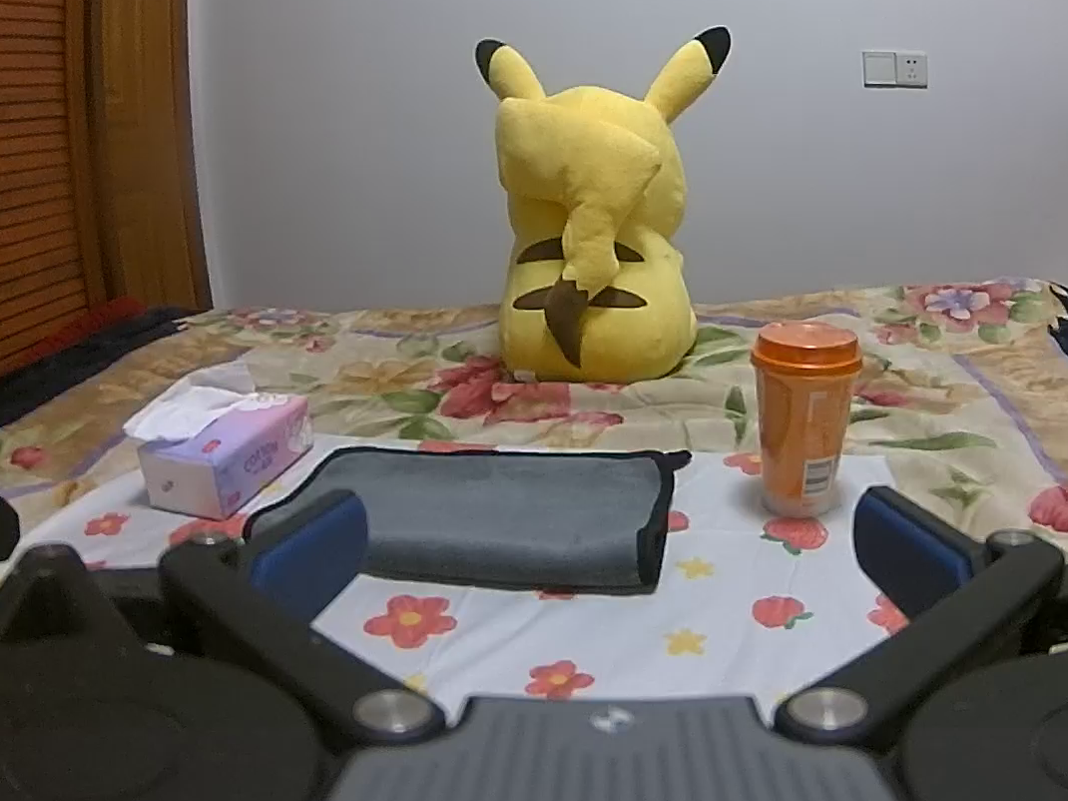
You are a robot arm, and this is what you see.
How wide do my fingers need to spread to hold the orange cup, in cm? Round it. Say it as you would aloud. Six centimetres
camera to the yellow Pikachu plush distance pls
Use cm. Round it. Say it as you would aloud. Eighty centimetres
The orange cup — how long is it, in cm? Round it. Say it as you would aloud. Fourteen centimetres
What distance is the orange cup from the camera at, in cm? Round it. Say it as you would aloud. Forty-nine centimetres
